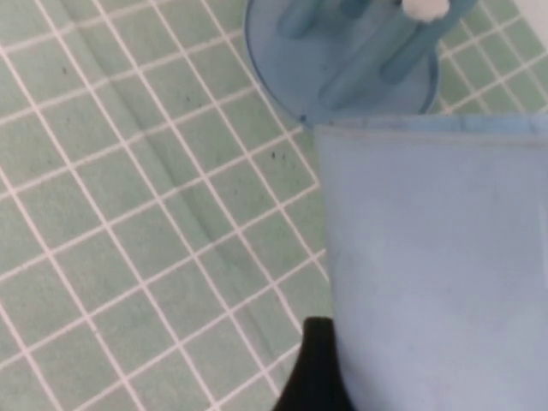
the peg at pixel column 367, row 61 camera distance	37.5 cm
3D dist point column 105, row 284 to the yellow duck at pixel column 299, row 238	can't see any yellow duck
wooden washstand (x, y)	not visible
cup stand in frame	yep
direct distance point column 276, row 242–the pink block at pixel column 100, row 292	not in frame
